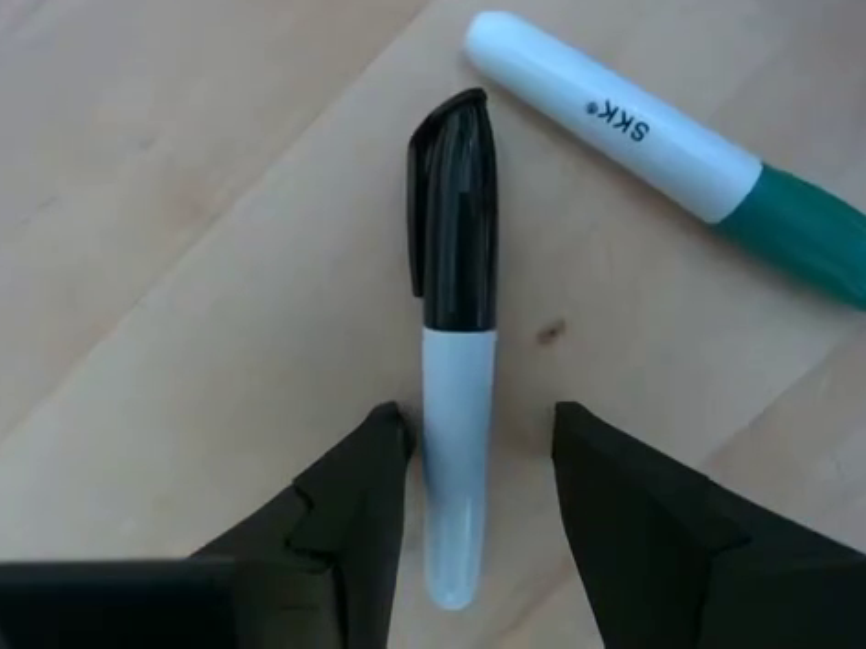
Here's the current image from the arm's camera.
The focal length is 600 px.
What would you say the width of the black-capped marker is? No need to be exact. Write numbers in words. one centimetre
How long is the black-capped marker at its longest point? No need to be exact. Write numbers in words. eight centimetres
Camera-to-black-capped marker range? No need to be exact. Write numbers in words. nine centimetres
